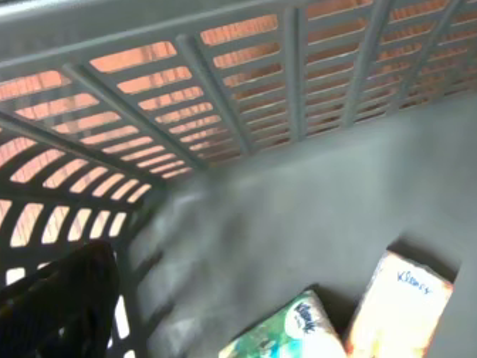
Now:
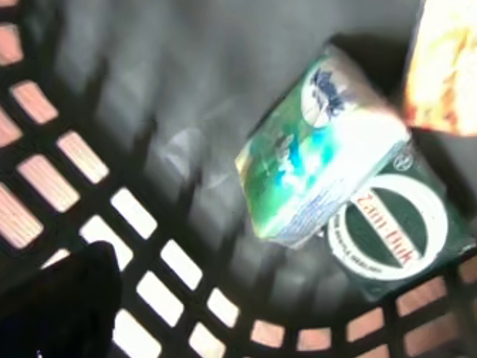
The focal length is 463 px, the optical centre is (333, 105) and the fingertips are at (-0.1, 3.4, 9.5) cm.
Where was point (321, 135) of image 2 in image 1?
[296, 345]
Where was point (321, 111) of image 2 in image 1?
[299, 329]
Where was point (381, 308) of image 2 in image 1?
out of view
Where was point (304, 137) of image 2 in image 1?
[283, 343]
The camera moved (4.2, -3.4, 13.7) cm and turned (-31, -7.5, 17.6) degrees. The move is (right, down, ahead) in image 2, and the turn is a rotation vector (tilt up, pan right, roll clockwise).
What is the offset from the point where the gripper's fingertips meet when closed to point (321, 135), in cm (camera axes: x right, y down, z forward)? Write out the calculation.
In image 1: (296, 345)
Lens distortion: small
Corrected for the turn = (296, 345) rotated by (31, 7.5, -17.6) degrees = (388, 71)
Parallax in x = 388 − 321 = 67 px
Pixels from centre = 388 − 333 = 55 px
Depth = (focal length × move right − pixels from centre × move ahead) / parallax = (463 × 4.2 − 55 × 13.7) / 67 = (1944.6 − 753.5) / 67 = 1191.1 / 67 = 17.8 cm
Right of the camera = (x − centre x) × depth / focal length = (321 − 333) × 17.8 / 463 = -0.5 cm
Down from the camera = (y − centre y) × depth / focal length = (135 − 105) × 17.8 / 463 = 1.2 cm
From the fingertips = (right, down, depth) − fingertips = (-0.5, 1.2, 17.8) − (-0.1, 3.4, 9.5) = (-0.4, -2.2, 8.3) cm
Between the fingers? no
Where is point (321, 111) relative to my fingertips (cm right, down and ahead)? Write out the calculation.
In image 1: (299, 329)
Lens distortion: small
Corrected for the turn = (299, 329) rotated by (31, 7.5, -17.6) degrees = (387, 57)
Parallax in x = 387 − 321 = 66 px
Pixels from centre = 387 − 333 = 54 px
Depth = (focal length × move right − pixels from centre × move ahead) / parallax = (463 × 4.2 − 54 × 13.7) / 66 = (1944.6 − 739.8) / 66 = 1204.8 / 66 = 18.3 cm
Right of the camera = (x − centre x) × depth / focal length = (321 − 333) × 18.3 / 463 = -0.5 cm
Down from the camera = (y − centre y) × depth / focal length = (111 − 105) × 18.3 / 463 = 0.2 cm
From the fingertips = (right, down, depth) − fingertips = (-0.5, 0.2, 18.3) − (-0.1, 3.4, 9.5) = (-0.4, -3.2, 8.8) cm
Between the fingers? no
